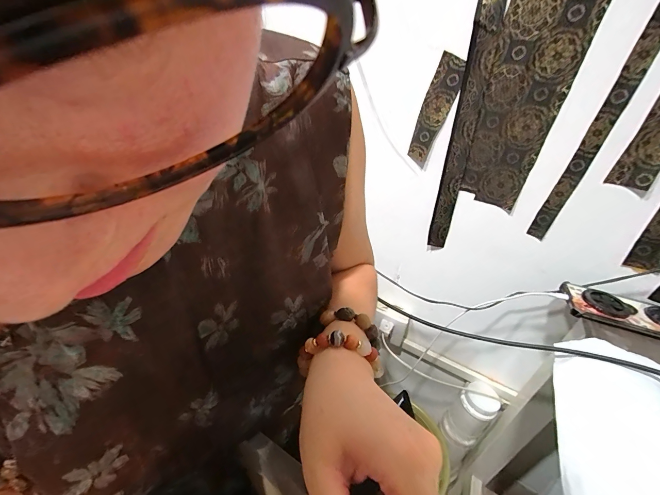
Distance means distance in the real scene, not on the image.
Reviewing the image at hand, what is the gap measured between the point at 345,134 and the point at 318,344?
0.568 feet

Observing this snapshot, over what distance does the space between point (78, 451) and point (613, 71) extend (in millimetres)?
679

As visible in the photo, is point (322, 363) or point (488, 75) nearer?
point (322, 363)

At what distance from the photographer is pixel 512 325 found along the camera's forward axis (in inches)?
25.90

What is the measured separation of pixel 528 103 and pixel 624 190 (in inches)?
7.39

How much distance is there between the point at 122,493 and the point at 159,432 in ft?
0.158

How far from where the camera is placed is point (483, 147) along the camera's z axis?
1.714 feet

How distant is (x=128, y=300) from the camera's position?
16.1cm

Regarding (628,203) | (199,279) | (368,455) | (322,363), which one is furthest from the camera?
(628,203)

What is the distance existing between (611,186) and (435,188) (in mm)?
248

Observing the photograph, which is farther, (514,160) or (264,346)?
(514,160)

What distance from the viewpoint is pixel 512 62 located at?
45.9 cm

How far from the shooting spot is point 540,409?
0.578 meters

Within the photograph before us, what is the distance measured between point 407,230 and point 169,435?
0.554 m

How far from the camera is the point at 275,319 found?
0.817 feet

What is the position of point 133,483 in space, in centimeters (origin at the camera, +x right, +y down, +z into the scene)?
(-13.7, 16.4, 20.3)

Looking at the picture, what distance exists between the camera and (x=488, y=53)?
0.469 metres

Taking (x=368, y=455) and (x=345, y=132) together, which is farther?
(x=345, y=132)

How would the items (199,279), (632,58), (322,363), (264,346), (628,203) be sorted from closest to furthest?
(199,279)
(322,363)
(264,346)
(632,58)
(628,203)

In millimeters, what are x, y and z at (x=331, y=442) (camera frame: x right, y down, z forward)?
(0, 110, 169)

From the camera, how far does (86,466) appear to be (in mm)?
173

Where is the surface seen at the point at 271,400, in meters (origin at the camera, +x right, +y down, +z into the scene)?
(-0.055, 0.143, 0.277)

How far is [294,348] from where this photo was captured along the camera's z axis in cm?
27.0
